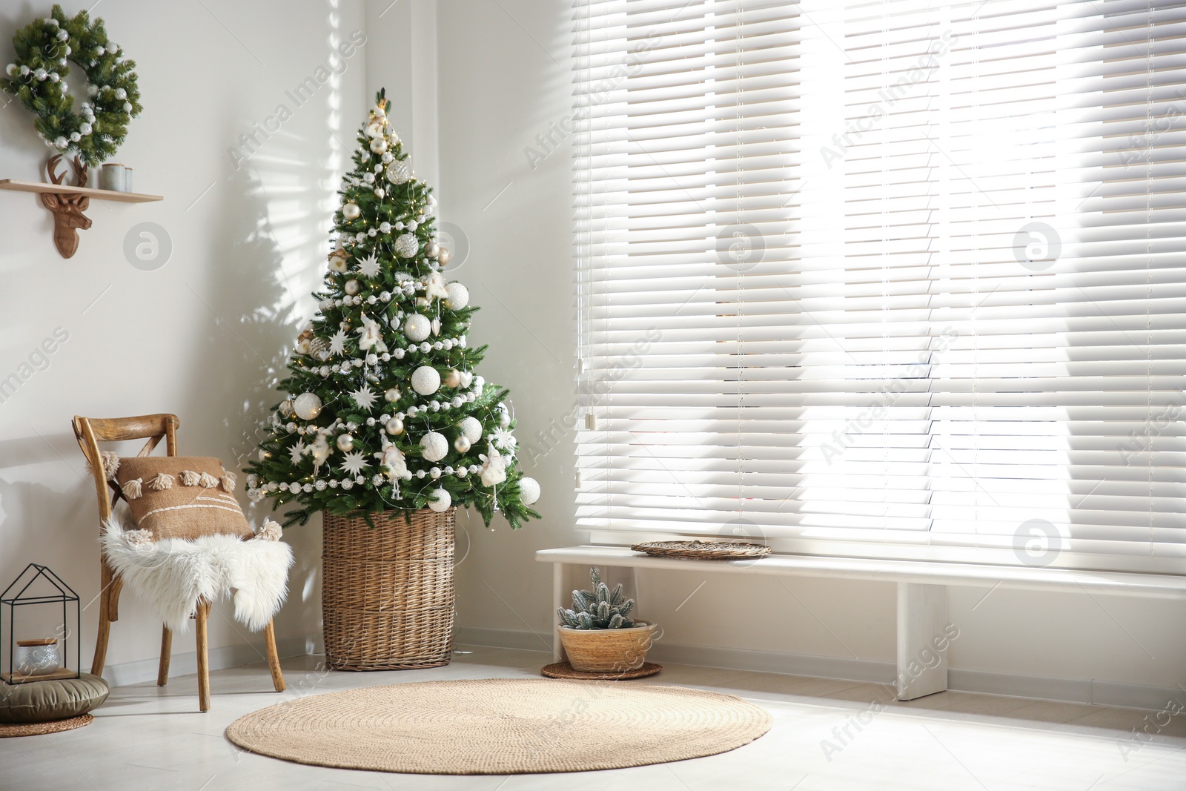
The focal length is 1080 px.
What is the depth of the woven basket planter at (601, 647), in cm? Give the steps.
Edge pixels: (557, 630), (656, 626)
Real span ≈ 36.3 cm
Apparent span = √((656 − 557)² + (630 − 626)²) = 99 px
Distance = focal length × real span / apparent span = 1080 × 36.3 / 99 = 396.0 cm
